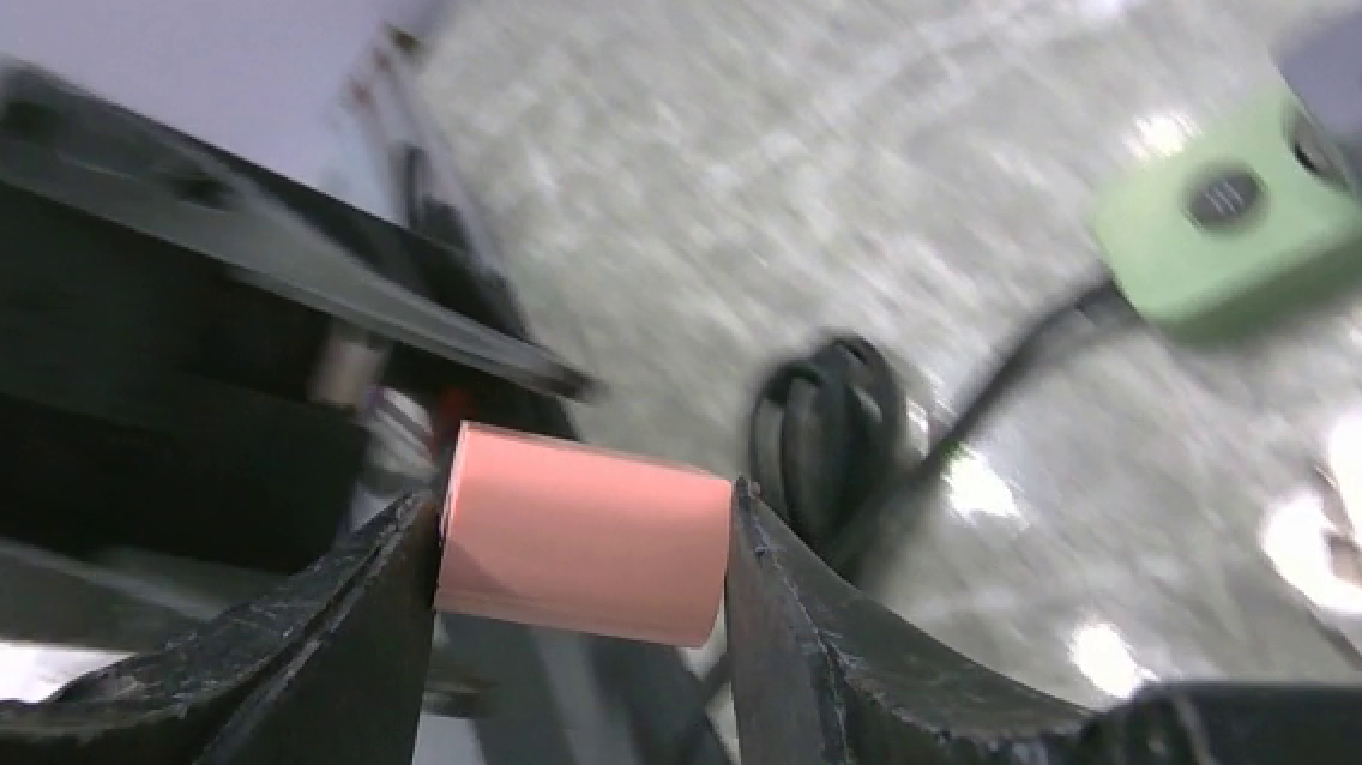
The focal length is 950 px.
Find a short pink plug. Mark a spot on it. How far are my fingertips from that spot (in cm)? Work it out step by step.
Where the fingertips would meet: at (578, 514), depth ≈ 14.9 cm
Short pink plug: at (591, 535), depth ≈ 13.6 cm
Forward = object depth − fingertip depth = 13.6 − 14.9 = -1.3 cm
Right of the fingertips ≈ 0.2 cm
Down from the fingertips ≈ 0.1 cm
Total distance = √(forward² + right² + down²) = √((-1.3)² + 0.2² + 0.1²) = 1.3 cm
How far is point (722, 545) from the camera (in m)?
0.139
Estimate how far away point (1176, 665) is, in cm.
24.5
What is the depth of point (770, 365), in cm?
36.5
